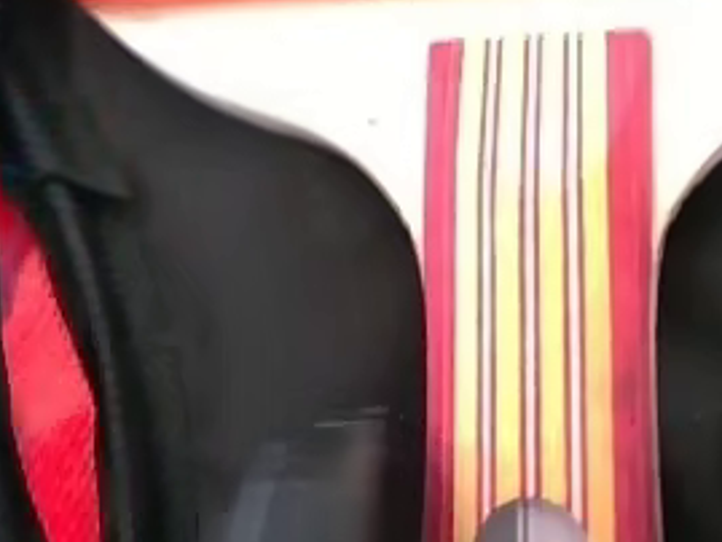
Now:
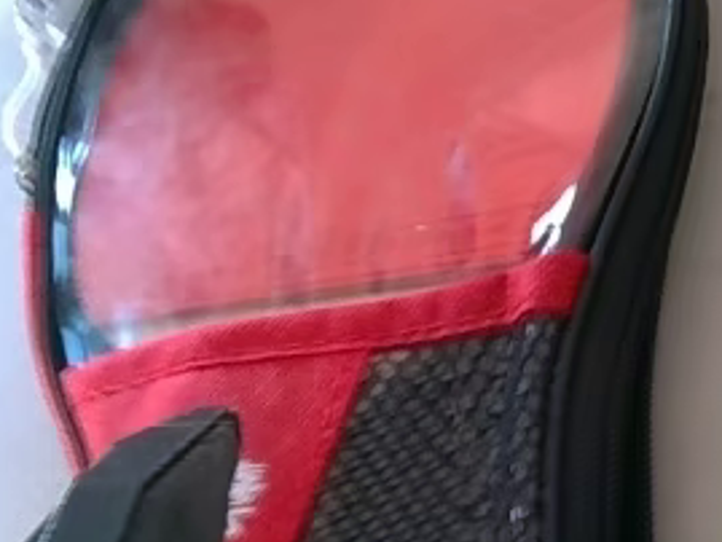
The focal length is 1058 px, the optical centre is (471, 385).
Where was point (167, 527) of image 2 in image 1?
on the gripper
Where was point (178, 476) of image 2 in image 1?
on the gripper
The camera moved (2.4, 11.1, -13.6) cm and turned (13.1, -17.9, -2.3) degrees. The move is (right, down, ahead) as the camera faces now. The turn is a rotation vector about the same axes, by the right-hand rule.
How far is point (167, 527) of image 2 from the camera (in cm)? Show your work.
Same point in image 1: it moves with the camera, so can't triangulate
Depth ≈ 9.5 cm
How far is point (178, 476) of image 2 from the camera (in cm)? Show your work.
Same point in image 1: it moves with the camera, so can't triangulate
Depth ≈ 9.9 cm
